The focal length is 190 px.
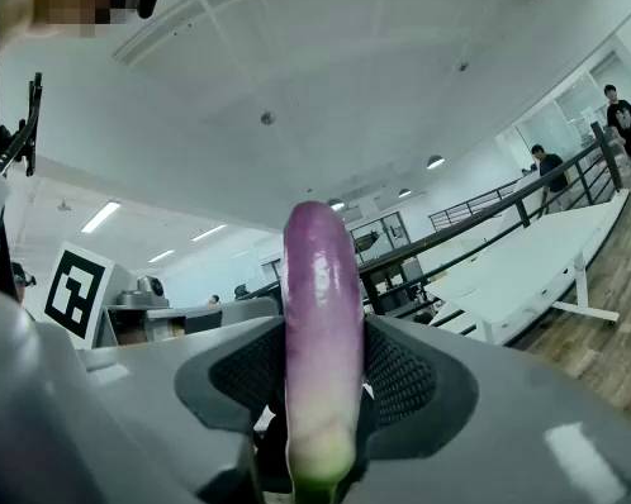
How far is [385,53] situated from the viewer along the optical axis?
74.30 inches

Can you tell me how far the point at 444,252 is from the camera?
835.0 cm

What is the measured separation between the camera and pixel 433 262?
8.56 metres

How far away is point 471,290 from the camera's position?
724 mm

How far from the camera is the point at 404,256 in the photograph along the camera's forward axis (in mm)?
1178

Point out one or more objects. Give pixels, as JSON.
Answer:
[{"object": "eggplant", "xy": [322, 336]}]

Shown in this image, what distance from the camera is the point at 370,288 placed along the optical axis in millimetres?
1221

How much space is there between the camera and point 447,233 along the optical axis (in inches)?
43.75

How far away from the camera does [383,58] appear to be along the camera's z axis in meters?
1.98
